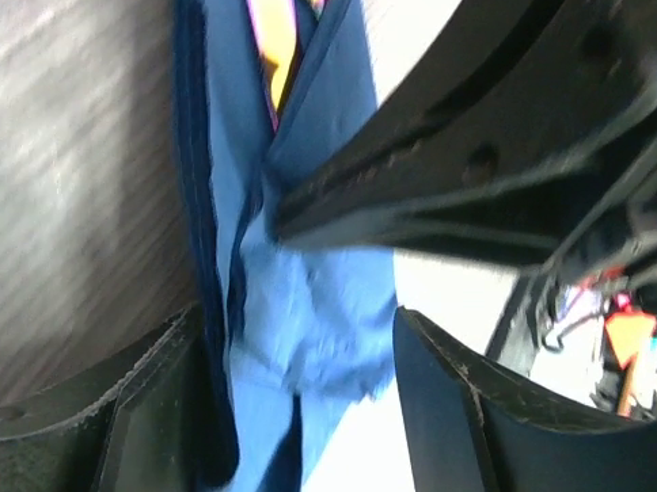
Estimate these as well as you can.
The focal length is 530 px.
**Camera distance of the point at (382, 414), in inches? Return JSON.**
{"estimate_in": 10}

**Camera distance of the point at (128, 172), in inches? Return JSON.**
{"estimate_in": 5}

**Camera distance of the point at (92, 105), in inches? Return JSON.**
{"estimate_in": 5}

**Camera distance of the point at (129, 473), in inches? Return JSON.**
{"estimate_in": 3}

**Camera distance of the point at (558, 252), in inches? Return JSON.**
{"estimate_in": 5}

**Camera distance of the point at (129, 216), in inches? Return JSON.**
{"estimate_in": 5}

